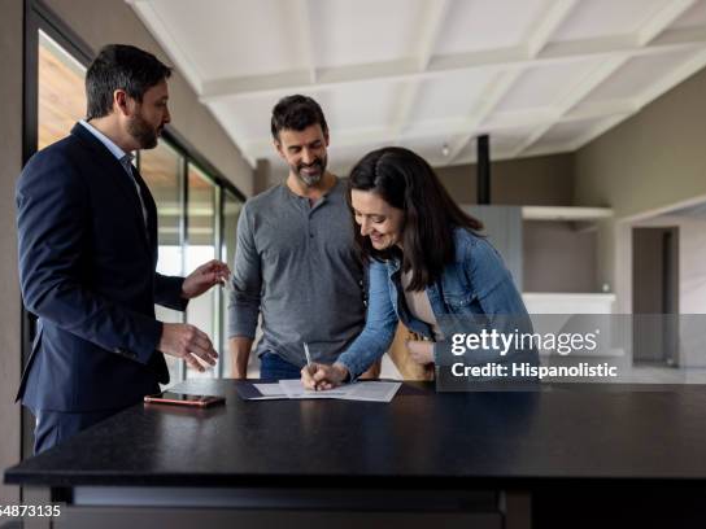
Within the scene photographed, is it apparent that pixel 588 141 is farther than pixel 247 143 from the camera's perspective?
Yes

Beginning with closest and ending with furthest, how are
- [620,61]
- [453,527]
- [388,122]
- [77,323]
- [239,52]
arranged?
[453,527] → [77,323] → [239,52] → [620,61] → [388,122]

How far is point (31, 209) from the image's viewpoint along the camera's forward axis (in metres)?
1.53

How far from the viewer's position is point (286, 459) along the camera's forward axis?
1.05m

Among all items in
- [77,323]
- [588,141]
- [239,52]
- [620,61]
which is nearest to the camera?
[77,323]

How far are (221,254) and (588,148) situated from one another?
6439mm

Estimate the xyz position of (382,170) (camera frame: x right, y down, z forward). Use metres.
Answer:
(0.07, -0.24, 1.82)

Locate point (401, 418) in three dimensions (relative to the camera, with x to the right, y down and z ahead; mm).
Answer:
(94, 297, 1370)

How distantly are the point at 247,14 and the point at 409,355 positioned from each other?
3.09 metres

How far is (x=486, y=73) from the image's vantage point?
6.99 metres

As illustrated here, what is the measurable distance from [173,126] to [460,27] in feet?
7.65

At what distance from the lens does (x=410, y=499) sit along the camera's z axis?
1.03 m

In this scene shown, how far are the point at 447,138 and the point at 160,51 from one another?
19.0 feet

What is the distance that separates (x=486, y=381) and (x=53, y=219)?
3.46ft

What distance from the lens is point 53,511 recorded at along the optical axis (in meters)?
1.03

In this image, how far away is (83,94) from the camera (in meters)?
3.29

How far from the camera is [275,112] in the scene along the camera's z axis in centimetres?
235

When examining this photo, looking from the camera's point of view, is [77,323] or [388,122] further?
[388,122]

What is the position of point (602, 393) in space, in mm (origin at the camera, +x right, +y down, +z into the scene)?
(605, 313, 1711)

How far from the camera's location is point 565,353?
1.66 m

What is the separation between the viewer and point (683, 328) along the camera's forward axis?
169cm

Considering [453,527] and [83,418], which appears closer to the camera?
[453,527]

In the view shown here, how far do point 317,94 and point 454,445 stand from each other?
18.3ft
